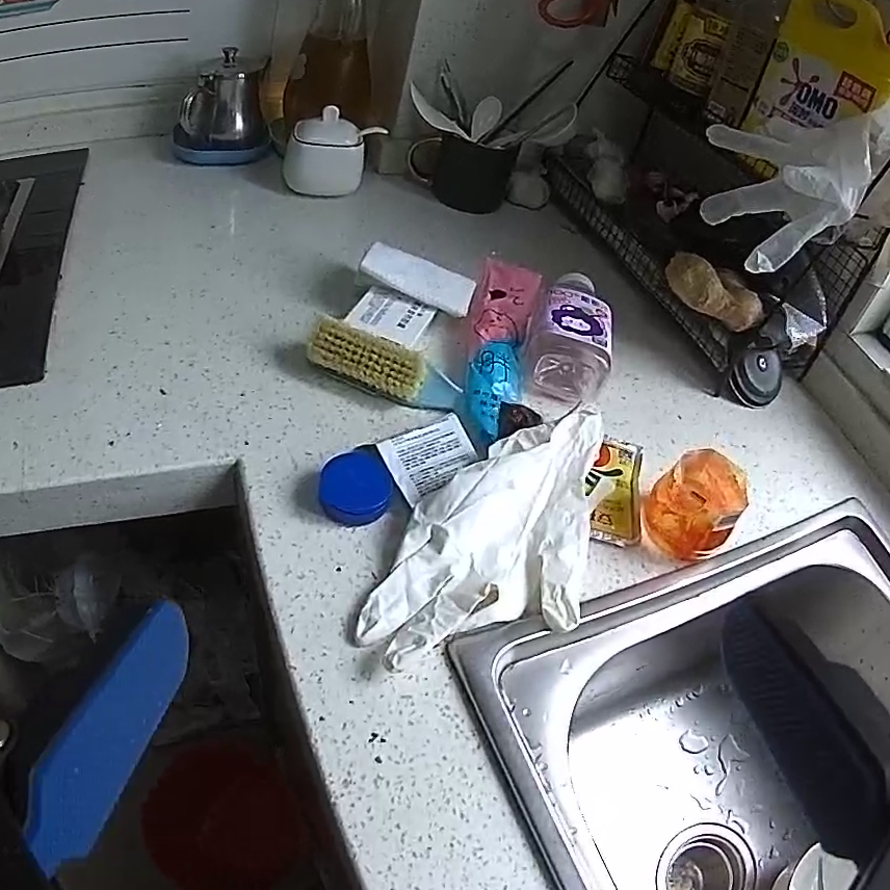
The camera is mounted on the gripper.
[INFO] the small yellow packet distance to camera: 418 mm
[INFO] width of the blue round lid: 47 mm
[INFO] the pink pouch camera range: 507 mm
[INFO] 3D dist the orange plastic wrapper near [695, 502] to the scrubbing brush near [367, 355]: 234 mm
[INFO] more distant: the blue wrapper near [492, 377] or the blue round lid: the blue wrapper
